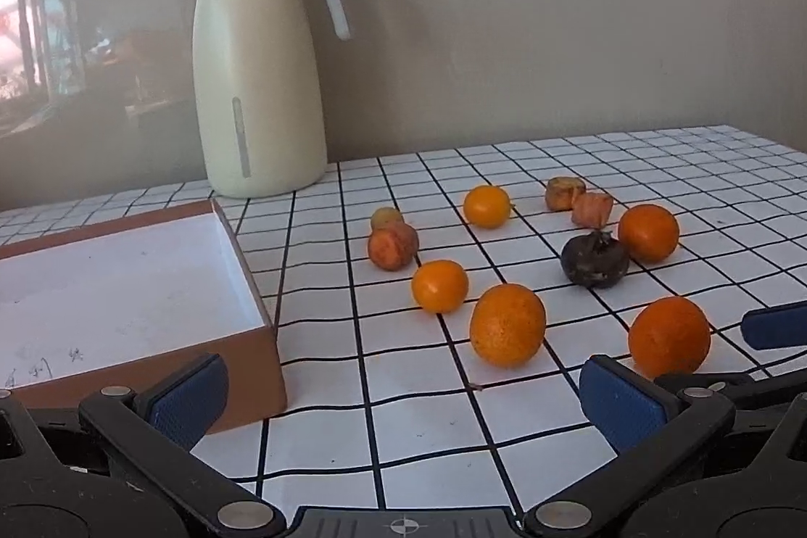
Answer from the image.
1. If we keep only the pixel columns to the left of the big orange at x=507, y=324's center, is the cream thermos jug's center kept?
Yes
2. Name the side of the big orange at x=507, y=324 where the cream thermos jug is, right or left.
Left
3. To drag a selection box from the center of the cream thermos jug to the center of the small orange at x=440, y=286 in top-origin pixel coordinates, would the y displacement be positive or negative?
Positive
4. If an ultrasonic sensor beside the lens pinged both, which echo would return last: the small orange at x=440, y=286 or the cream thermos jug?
The cream thermos jug
